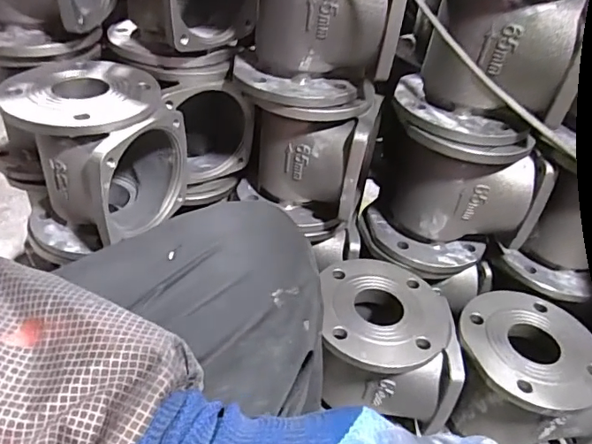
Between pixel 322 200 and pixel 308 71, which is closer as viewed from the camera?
pixel 308 71

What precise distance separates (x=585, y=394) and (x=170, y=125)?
57.1 centimetres

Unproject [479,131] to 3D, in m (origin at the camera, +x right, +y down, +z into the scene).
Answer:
(0.213, -0.105, 0.604)

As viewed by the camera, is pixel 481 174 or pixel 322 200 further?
pixel 322 200

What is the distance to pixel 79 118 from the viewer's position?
565 mm

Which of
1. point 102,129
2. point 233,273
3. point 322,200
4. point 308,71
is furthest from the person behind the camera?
point 322,200

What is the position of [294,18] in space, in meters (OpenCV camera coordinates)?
(-0.002, -0.239, 0.609)

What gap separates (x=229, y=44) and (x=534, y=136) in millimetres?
412

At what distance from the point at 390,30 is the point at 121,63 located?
13.83 inches

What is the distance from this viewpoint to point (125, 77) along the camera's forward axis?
66.3cm

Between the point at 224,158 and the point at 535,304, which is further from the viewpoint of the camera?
the point at 224,158

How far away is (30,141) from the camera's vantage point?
79.6cm

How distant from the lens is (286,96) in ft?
2.084

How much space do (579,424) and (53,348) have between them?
0.660 meters

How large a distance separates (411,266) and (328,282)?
12.2 cm

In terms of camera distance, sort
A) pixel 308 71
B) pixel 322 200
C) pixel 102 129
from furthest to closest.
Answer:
pixel 322 200, pixel 308 71, pixel 102 129

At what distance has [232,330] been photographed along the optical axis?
0.985ft

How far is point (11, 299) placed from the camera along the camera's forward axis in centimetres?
25.0

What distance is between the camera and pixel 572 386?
59.1 centimetres

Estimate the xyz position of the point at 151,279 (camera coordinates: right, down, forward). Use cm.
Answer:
(-8.4, 3.3, 30.4)

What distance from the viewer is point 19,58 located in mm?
670

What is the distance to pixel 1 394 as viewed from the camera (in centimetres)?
21.5

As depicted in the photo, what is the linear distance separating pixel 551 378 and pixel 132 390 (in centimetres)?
54.5
